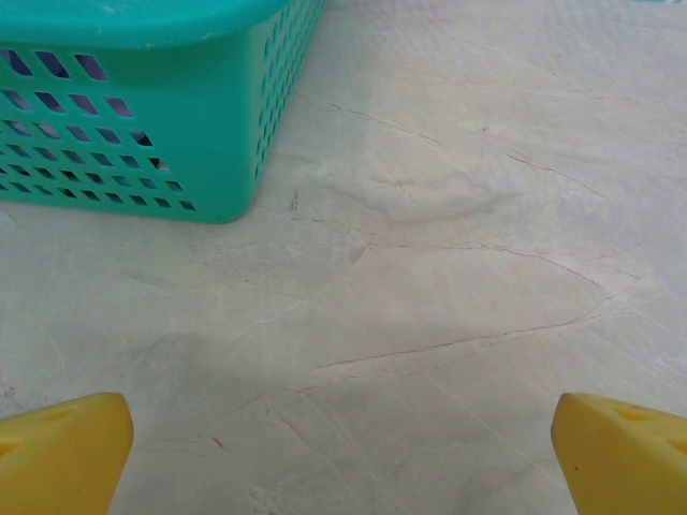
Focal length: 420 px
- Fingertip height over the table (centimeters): 4.6
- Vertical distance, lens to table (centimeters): 14.2
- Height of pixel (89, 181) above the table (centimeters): 3.2
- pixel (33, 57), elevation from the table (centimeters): 8.9
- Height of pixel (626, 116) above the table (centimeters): 0.0
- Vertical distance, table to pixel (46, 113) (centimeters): 6.8
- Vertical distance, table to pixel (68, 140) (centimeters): 5.5
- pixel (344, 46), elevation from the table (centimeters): 0.0
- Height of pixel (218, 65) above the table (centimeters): 8.7
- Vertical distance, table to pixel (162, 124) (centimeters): 6.6
